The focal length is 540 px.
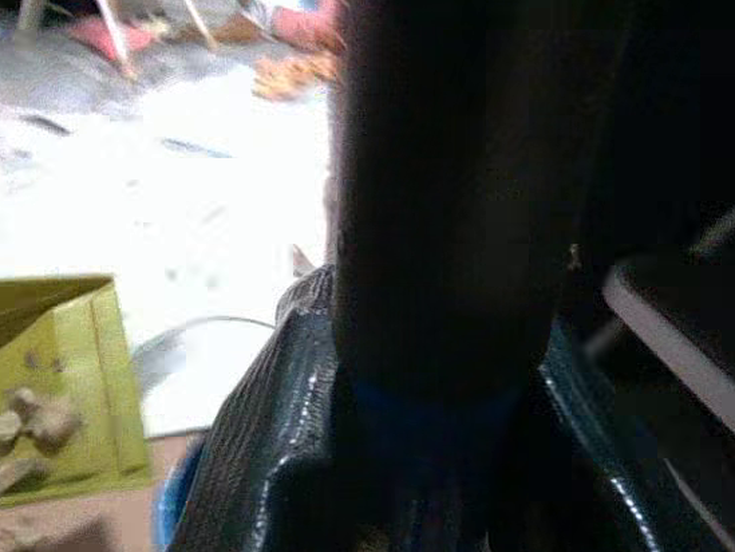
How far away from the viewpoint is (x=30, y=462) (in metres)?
0.55

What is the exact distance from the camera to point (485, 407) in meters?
0.06

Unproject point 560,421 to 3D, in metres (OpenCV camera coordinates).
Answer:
(0.021, 0.016, 0.060)

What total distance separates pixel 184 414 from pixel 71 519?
21.5cm

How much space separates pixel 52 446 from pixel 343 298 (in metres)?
0.62

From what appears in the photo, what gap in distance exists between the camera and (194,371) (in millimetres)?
1005

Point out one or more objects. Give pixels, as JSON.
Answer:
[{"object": "dark handle", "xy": [450, 145]}]

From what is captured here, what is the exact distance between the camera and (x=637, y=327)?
69.4cm

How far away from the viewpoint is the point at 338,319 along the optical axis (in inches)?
2.42

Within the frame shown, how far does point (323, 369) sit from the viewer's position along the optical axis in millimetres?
62

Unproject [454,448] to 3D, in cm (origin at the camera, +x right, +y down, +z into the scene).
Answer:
(1.0, 1.9, 6.3)

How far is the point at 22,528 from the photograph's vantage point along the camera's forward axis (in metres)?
0.78

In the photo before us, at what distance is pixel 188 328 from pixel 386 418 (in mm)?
1085

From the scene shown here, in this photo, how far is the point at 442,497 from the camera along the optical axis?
67 mm
